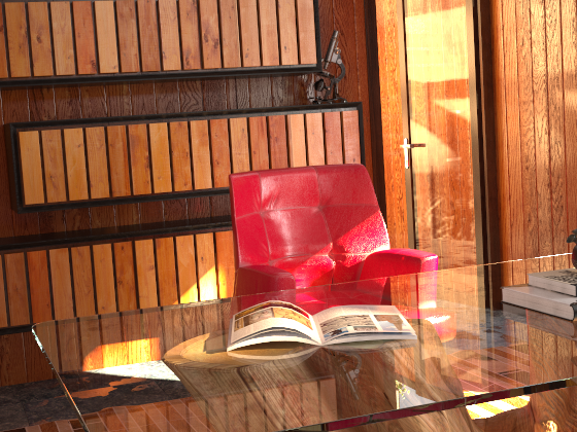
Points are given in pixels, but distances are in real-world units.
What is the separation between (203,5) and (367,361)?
2573 mm

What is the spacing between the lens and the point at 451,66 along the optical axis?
205 inches

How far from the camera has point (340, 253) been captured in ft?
11.3

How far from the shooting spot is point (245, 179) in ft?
11.0

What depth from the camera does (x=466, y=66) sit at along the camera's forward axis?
5113 mm

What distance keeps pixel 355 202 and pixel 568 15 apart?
168 centimetres

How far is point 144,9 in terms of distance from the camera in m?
3.97

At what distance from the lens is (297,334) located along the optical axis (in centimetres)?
205

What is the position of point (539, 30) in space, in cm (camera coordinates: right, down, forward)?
(125, -93, 460)

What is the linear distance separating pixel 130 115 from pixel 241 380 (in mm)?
2416

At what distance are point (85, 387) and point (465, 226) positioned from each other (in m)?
3.75

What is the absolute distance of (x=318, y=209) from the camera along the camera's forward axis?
3533mm

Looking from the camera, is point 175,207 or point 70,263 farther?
point 175,207

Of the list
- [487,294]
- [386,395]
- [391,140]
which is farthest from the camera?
[391,140]

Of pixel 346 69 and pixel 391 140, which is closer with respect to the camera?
pixel 346 69

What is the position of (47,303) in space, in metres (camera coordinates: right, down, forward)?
(-1.04, 0.38, 3.91)

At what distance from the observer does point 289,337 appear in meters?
2.03

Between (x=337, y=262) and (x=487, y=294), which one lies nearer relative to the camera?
(x=487, y=294)

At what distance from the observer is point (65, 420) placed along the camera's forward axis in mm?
3616

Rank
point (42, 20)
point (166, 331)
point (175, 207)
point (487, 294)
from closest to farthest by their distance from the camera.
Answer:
point (166, 331)
point (487, 294)
point (42, 20)
point (175, 207)

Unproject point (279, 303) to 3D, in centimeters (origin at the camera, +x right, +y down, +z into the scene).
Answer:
(-2, 22, 228)

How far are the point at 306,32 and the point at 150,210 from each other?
3.68 ft

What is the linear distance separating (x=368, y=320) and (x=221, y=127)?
215 cm
